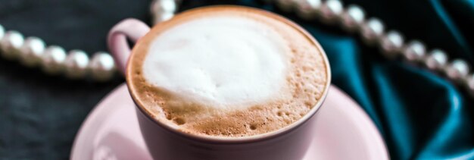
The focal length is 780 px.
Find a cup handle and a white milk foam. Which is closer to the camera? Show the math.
Cup handle: pixel (121, 38), depth ≈ 36.5 cm
White milk foam: pixel (218, 62), depth ≈ 32.3 cm
Depths: 32.3 < 36.5
Closer: white milk foam
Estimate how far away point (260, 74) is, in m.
0.320
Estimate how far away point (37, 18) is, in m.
0.487
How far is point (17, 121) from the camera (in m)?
0.415
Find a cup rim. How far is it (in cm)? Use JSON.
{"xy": [248, 137], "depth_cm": 29.6}
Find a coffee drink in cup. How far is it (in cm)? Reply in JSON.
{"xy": [226, 73], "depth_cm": 31.9}
